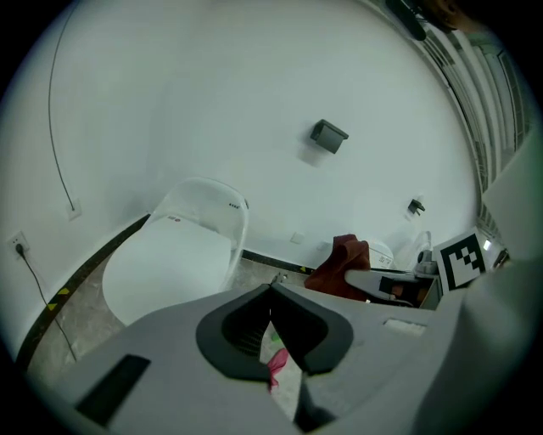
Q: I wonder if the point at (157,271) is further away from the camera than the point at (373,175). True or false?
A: False.
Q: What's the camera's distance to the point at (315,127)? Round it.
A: 65 cm.
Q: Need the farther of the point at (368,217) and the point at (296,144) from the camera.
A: The point at (368,217).
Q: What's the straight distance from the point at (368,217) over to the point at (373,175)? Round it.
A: 35 cm.
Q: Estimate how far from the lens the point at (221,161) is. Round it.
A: 75 cm.
